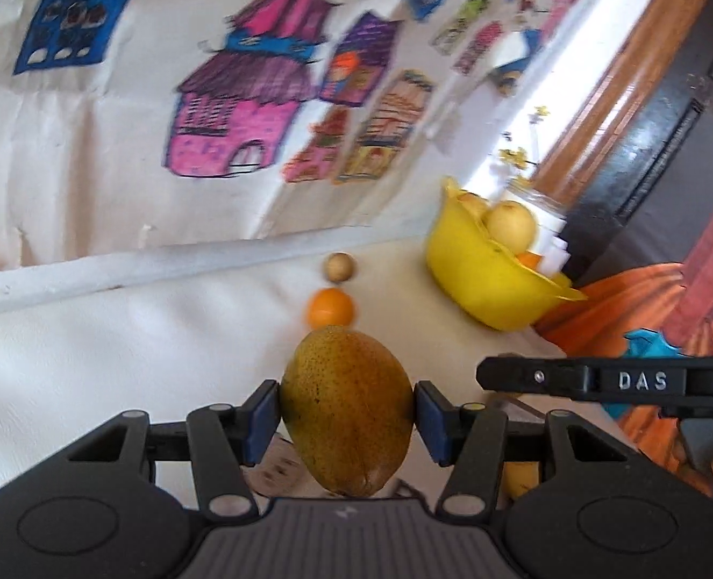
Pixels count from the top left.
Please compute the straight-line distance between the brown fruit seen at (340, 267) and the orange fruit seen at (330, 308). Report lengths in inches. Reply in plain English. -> Between the brown fruit seen at (340, 267) and the orange fruit seen at (330, 308), the distance is 2.7 inches.
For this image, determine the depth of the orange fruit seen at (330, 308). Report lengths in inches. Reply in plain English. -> From the look of it, the orange fruit seen at (330, 308) is 10.7 inches from the camera.
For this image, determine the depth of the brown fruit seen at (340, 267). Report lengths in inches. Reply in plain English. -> Along the camera's viewing axis, the brown fruit seen at (340, 267) is 13.0 inches out.
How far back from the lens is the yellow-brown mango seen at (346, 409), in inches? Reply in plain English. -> Along the camera's viewing axis, the yellow-brown mango seen at (346, 409) is 4.9 inches out.
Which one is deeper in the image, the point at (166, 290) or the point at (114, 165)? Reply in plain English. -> Between the point at (114, 165) and the point at (166, 290), the object deeper in the scene is the point at (166, 290).
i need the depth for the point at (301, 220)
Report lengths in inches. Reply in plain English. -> The distance between the lens and the point at (301, 220) is 11.4 inches.
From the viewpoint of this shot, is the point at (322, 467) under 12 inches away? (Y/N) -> Y.
